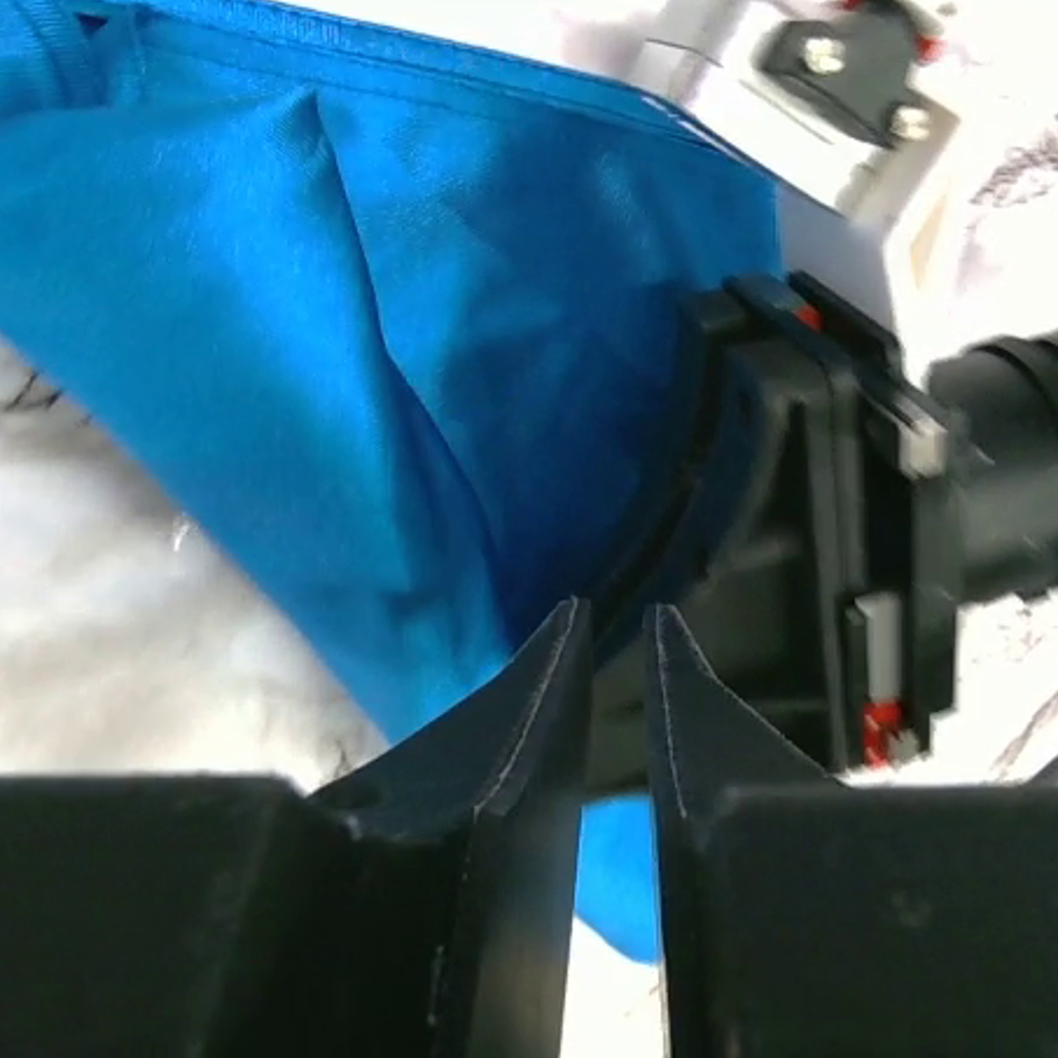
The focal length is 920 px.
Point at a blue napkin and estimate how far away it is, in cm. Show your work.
Position in the image: (356, 274)
Edge pixels: (117, 435), (498, 56)
Apparent size = √((498 − 117)² + (435 − 56)²) = 537 px
Physical size ≈ 10.2 cm
Distance = focal length × physical size / apparent size = 920 × 10.2 / 537 = 17.5 cm
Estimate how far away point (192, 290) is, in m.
0.148
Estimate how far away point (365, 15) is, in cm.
16.3
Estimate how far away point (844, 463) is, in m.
0.167
